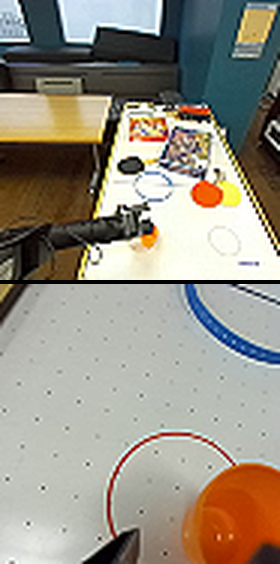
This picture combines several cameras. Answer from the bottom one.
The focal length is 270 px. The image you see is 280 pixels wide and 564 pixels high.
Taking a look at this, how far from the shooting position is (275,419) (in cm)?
27.5

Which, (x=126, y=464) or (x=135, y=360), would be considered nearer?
(x=126, y=464)

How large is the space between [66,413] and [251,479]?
0.16 m

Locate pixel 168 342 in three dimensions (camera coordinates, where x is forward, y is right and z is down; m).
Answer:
(0.297, 0.032, -0.090)

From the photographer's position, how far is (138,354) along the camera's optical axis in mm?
283

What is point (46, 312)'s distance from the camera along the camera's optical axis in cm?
28.9

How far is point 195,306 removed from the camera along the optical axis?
0.31 m

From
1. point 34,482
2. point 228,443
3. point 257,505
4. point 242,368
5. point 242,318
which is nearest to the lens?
point 257,505

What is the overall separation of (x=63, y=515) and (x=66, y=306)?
0.686 feet

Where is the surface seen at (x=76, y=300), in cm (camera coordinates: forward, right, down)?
(30.1, -6.7, -13.2)

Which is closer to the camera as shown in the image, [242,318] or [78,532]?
[78,532]

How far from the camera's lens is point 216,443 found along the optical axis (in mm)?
254

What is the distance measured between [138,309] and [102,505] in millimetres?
217

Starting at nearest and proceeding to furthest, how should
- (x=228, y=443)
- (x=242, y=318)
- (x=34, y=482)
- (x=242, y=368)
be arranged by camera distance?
(x=34, y=482)
(x=228, y=443)
(x=242, y=368)
(x=242, y=318)

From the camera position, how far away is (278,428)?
0.890 ft

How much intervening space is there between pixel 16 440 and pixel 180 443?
13.6cm

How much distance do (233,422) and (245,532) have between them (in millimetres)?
107

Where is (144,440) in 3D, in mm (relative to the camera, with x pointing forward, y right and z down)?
(246, 5, 15)

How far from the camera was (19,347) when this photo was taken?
267 millimetres

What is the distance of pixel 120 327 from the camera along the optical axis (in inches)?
11.61

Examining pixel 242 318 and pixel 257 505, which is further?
pixel 242 318

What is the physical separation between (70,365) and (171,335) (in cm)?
11.4

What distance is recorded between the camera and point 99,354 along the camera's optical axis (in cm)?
27.7
